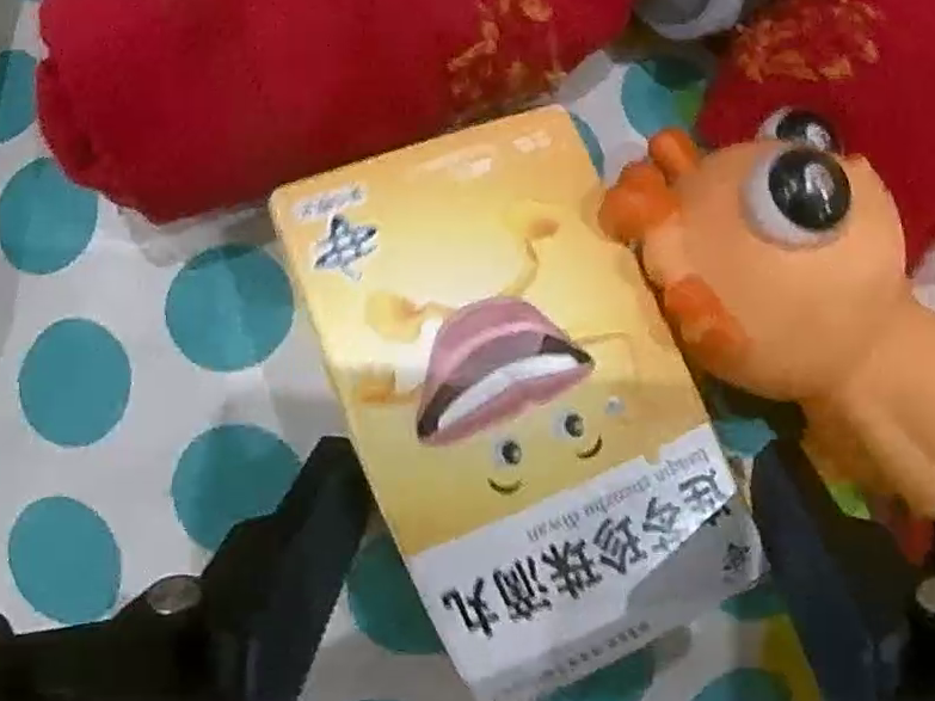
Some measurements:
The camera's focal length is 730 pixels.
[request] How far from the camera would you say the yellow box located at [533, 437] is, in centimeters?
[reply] 10.1 cm
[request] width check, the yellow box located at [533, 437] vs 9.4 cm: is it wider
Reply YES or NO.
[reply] NO
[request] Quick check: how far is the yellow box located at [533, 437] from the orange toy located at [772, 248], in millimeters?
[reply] 43 mm
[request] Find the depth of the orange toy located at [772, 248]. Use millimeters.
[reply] 102 mm
